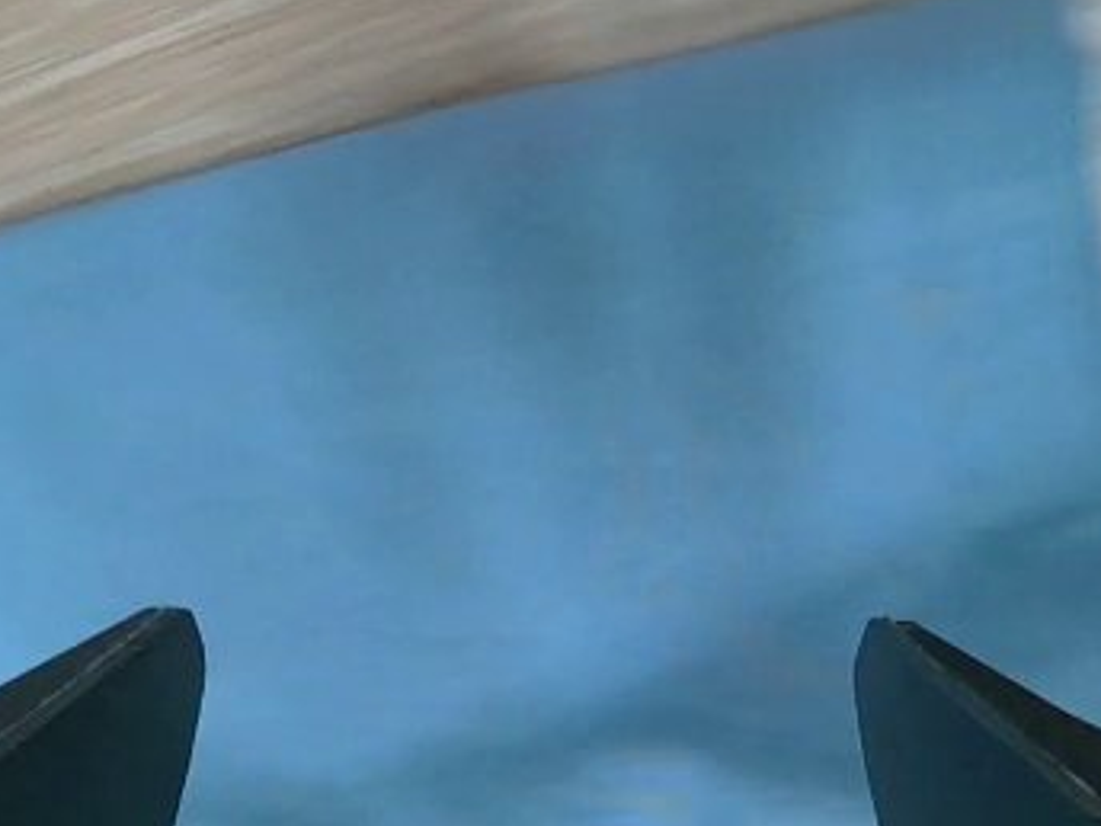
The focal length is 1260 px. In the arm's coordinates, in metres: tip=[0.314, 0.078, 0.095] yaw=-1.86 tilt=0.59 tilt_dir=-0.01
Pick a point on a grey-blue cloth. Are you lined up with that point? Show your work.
Grey-blue cloth: at (532, 427)
Spot straight below the gripper: (612, 456)
Gap right in the picture ~ -0.015 m
Gap up in the picture ~ 0.004 m
Picture right, in the arm's axes = (cos(yaw), sin(yaw)) = (cos(-1.86), sin(-1.86)) = (-0.285, -0.958)
Picture up, in the arm's axes = (-sin(yaw), cos(yaw)) = (0.958, -0.285)
Move = gap right * picture right + gap up * picture up = -0.015 * (-0.285, -0.958) + 0.004 * (0.958, -0.285) = (0.008, 0.013) m
New position = tip + move = (0.314, 0.078) + (0.008, 0.013) = (0.322, 0.091) m
Length of the move = sqrt(0.008**2 + 0.013**2) = 0.015 m
Lined up (within 0.02 m)? 0.015 < 0.02, so yes
